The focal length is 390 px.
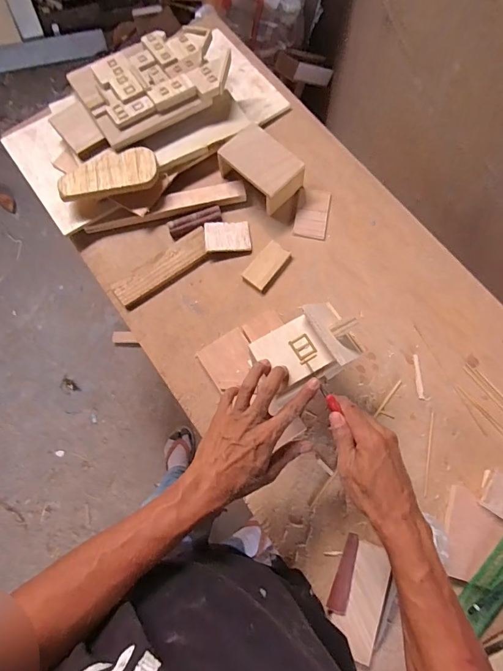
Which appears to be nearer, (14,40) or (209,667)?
(209,667)

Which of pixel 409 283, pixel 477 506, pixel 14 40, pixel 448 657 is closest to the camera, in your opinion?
pixel 448 657

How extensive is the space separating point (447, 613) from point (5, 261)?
1.86 metres

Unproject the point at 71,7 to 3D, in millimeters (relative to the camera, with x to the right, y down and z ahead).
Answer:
(-975, -1776, 2106)

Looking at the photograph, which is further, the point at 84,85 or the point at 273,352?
the point at 84,85

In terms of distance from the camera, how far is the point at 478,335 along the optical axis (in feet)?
2.09

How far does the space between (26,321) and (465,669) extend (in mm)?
1634

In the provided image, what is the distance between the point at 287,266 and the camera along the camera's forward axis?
682mm

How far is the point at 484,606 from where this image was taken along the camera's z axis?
0.52m

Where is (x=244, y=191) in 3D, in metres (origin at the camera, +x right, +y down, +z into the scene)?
(-0.013, -0.266, 0.719)

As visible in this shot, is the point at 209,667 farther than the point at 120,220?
No

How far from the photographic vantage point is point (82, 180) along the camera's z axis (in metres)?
0.68

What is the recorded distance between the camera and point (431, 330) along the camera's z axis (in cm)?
64.0

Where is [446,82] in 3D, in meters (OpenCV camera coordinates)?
(0.460, -0.598, 0.920)

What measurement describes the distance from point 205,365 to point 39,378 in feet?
3.68

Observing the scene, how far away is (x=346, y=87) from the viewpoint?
1.30 m

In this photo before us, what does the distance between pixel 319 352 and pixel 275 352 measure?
0.06 metres

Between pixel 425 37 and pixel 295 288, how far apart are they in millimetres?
788

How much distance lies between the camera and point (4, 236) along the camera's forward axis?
65.21 inches

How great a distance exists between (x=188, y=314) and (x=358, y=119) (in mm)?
973

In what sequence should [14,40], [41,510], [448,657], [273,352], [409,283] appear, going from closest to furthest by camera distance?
[448,657] → [273,352] → [409,283] → [41,510] → [14,40]

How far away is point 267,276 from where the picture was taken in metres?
0.67

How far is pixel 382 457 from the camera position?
0.41 m
